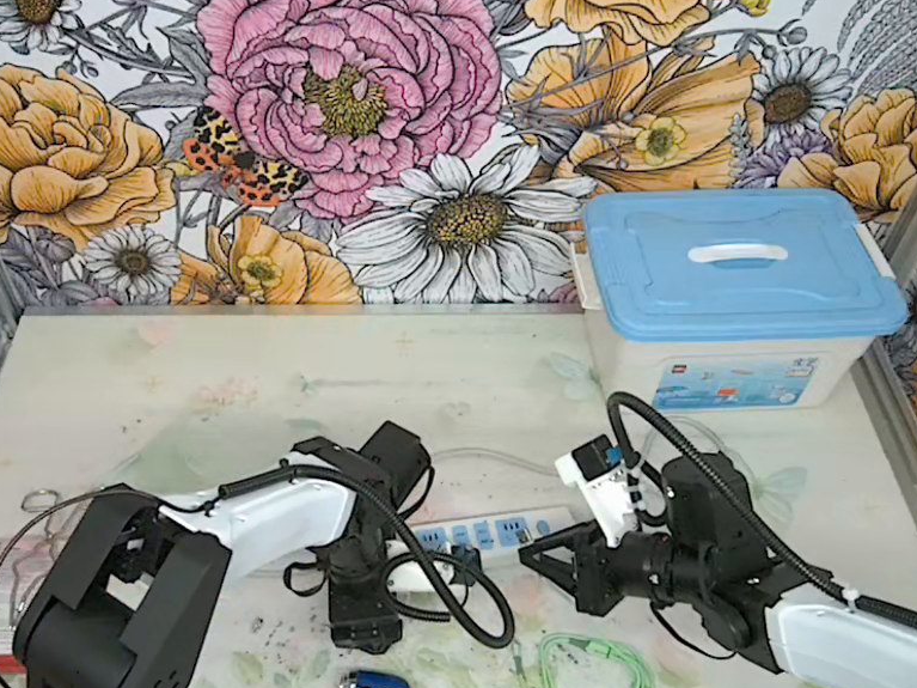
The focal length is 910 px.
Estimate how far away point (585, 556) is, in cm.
77.6
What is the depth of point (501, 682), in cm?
90.9
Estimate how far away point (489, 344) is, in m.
1.223
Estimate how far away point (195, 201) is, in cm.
115.8
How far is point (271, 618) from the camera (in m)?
0.948
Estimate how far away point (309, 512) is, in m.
0.676
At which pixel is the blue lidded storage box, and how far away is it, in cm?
(692, 299), 101.6 cm
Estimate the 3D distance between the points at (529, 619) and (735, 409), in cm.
37.9
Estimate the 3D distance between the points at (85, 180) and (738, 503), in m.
0.848
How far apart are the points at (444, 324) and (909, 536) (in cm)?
61.6
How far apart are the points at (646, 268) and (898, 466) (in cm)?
40.2
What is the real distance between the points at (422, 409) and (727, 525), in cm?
49.5
